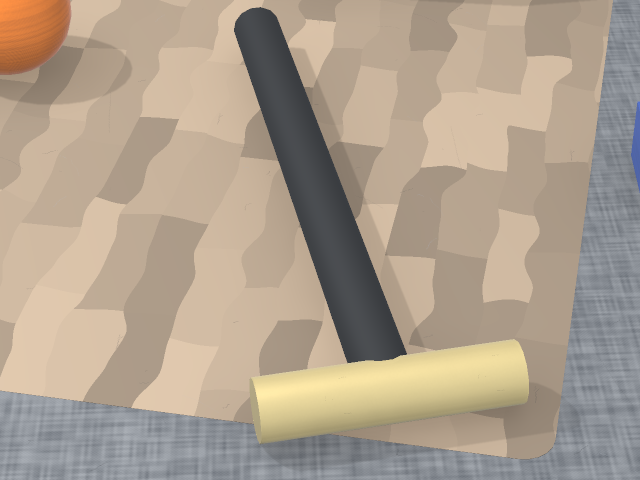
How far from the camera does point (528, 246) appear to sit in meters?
0.80

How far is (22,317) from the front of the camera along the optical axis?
76.1 cm

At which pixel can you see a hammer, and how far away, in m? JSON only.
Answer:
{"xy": [352, 290], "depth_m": 0.733}

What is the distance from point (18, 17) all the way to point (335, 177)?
19.8 centimetres

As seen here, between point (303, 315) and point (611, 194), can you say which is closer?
point (303, 315)

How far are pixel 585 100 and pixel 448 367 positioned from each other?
0.840ft

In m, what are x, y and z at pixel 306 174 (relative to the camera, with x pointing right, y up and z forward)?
(-0.006, 0.031, 0.804)

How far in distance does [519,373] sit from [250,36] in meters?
0.29

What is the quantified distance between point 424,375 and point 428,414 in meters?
0.02

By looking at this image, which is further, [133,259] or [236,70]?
[236,70]

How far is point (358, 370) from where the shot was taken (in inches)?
27.19

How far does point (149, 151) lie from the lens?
2.836 ft

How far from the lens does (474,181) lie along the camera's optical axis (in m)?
0.84

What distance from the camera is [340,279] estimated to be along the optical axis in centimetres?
74.2

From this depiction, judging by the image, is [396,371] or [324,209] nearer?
[396,371]

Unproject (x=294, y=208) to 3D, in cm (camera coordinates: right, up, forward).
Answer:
(-1.2, 1.5, 82.5)

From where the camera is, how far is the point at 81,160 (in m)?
0.86

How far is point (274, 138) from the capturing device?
0.84 metres
